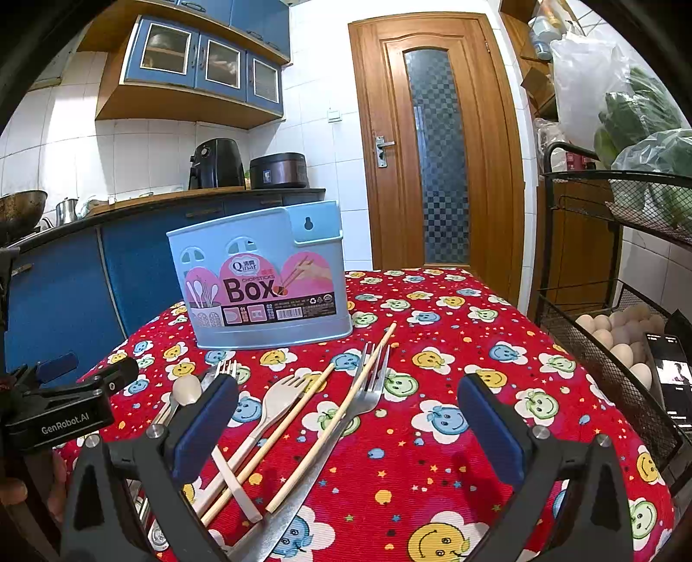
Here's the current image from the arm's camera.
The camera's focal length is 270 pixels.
**Question:** How far is pixel (288, 389) from where the picture was taken? (Unit: millimeters)
**Answer:** 198 mm

**Question:** Between pixel (337, 365) and pixel (288, 389), what's the distance? (Unit: millimeters)
**Answer:** 53 mm

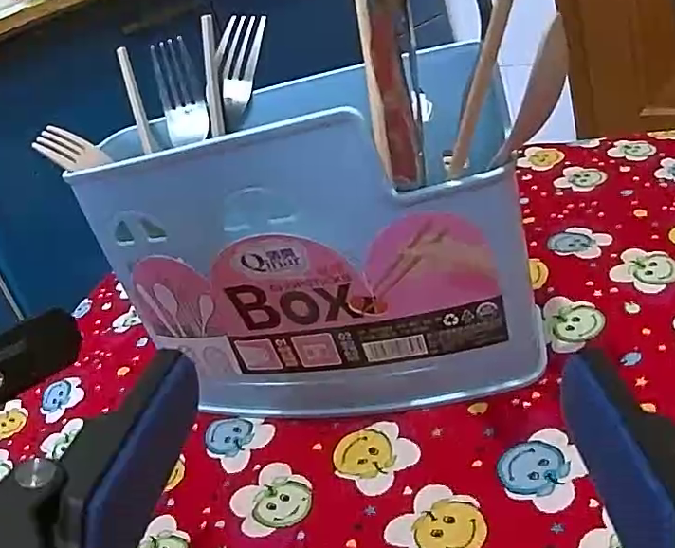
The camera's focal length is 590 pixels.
**Question:** How far is pixel (509, 293) from where the picture was taken? (Unit: millimeters)
**Answer:** 228 mm

**Question:** Between pixel (509, 293) and pixel (113, 30), what's the distance? (Unit: millimeters)
**Answer:** 675 mm

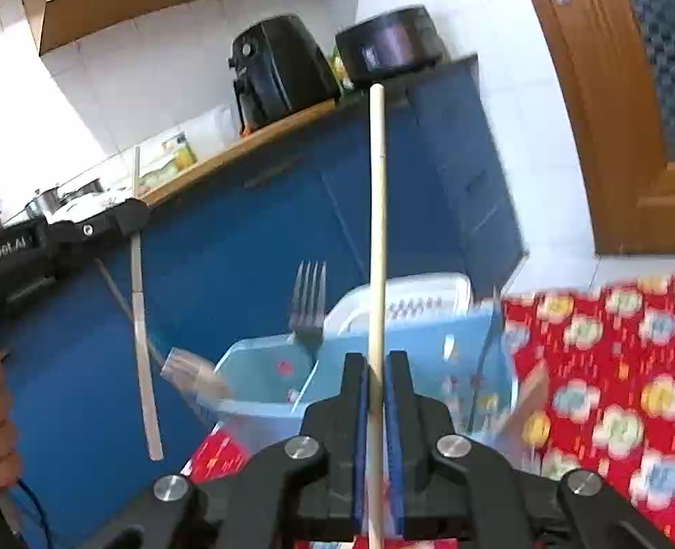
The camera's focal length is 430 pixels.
**Question:** How far is pixel (514, 37) from where the picture was taken? (Unit: millimeters)
**Answer:** 1111 mm

**Question:** Between pixel (667, 511) and pixel (576, 313), what's the distance? (Unit: millimeters)
**Answer:** 236 mm

